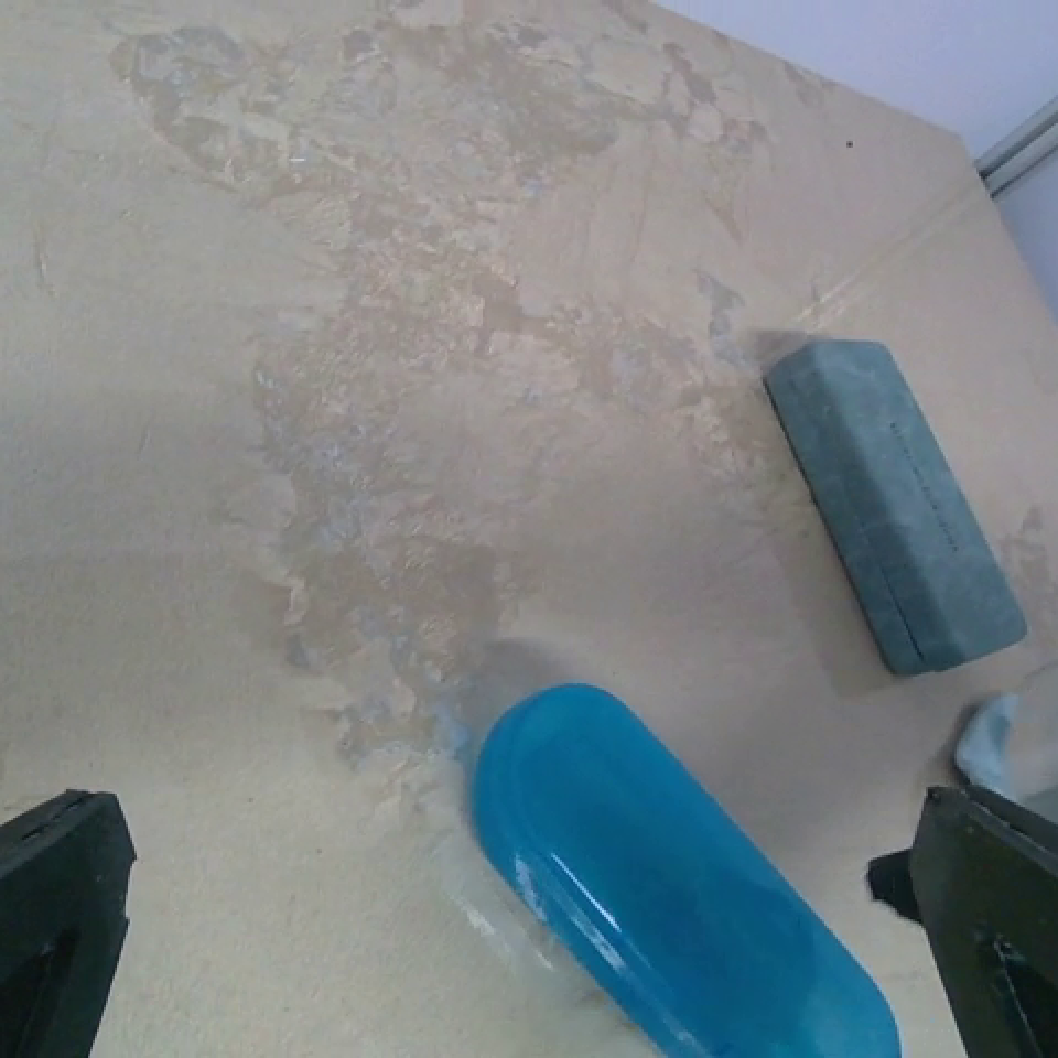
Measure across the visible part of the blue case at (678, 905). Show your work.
Physical span ≈ 5.9 cm
Opposite edges: (598, 979), (748, 842)
Span in the image = √((748 - 598)² + (979 - 842)²) = 203 px
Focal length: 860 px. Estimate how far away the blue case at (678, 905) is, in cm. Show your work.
Distance from the camera = focal length × physical span / span in the image = 860 × 5.9 / 203 = 25.0 cm
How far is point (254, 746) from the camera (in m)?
0.237
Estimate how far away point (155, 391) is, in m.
0.265
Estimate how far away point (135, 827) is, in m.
0.214
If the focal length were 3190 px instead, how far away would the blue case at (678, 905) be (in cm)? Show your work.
Distance from the camera = focal length × physical span / span in the image = 3190 × 5.9 / 203 = 92.7 cm
